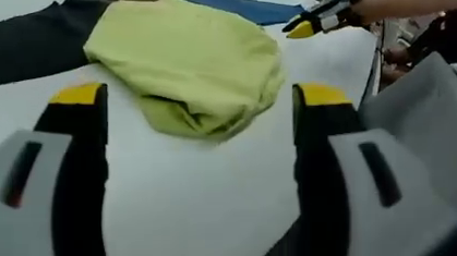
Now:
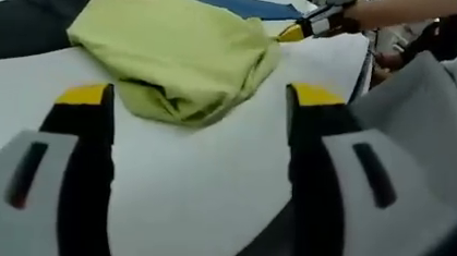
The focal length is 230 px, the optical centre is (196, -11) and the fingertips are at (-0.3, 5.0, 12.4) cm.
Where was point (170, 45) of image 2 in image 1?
[187, 56]
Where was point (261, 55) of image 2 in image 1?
[277, 62]
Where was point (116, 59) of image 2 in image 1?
[136, 76]
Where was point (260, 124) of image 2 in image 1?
[275, 133]
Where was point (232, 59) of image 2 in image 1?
[250, 69]
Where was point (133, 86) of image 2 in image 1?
[155, 102]
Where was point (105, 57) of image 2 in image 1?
[126, 74]
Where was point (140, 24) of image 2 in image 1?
[156, 36]
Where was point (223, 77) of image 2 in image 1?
[241, 89]
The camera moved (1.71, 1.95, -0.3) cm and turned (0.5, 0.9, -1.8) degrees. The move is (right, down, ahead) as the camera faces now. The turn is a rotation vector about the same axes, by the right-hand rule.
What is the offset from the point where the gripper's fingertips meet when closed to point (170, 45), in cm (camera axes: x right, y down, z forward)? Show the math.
Match in image 1: (187, 56)
Lens distortion: too large to triangulate
Depth by eye ≈ 32.9 cm
Right of the camera ≈ -3.8 cm
Down from the camera ≈ 8.2 cm
From the fingertips = (right, down, depth) - fingertips = (-3.8, 8.2, 32.9) - (-0.3, 5.0, 12.4) = (-3.5, 3.2, 20.5) cm
Between the fingers? no
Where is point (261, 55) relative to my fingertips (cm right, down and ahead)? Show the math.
Match in image 1: (277, 62)
Lens distortion: too large to triangulate
Depth by eye ≈ 35.8 cm
Right of the camera ≈ 10.6 cm
Down from the camera ≈ 10.8 cm
From the fingertips = (right, down, depth) - fingertips = (10.6, 10.8, 35.8) - (-0.3, 5.0, 12.4) = (10.9, 5.8, 23.4) cm
Between the fingers? no
